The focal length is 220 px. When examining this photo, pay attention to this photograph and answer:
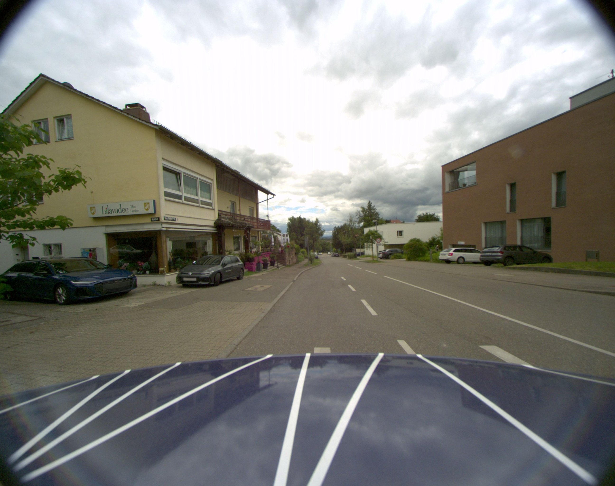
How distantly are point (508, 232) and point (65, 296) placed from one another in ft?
92.7

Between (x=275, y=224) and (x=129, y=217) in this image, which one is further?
(x=275, y=224)

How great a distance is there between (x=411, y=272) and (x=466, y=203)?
1523cm

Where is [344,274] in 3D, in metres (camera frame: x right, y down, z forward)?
(2.32, 1.85, 13.99)

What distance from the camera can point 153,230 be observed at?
32.3 feet

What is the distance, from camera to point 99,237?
1030 centimetres

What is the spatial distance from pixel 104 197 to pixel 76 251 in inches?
126

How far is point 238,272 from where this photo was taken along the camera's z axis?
1215cm

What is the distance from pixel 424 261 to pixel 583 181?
12.2m

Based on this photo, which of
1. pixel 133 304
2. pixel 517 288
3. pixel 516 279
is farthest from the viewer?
pixel 516 279

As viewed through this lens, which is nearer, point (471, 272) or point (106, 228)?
point (106, 228)

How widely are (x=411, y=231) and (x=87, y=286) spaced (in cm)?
5157

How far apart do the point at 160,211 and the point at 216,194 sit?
15.2 feet

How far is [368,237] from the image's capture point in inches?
1165

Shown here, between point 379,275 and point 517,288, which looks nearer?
point 517,288

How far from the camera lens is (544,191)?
16549 millimetres

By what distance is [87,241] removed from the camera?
34.2ft

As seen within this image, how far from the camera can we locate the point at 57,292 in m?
6.65

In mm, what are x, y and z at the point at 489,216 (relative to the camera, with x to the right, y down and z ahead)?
(17407, -2779, 20840)

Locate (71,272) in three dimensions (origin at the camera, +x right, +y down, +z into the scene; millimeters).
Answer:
(-9210, 1027, 8365)

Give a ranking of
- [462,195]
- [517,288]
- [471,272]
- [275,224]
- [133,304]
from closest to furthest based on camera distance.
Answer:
1. [133,304]
2. [517,288]
3. [471,272]
4. [462,195]
5. [275,224]

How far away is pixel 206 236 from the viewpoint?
44.1ft

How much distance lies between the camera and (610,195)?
1336cm
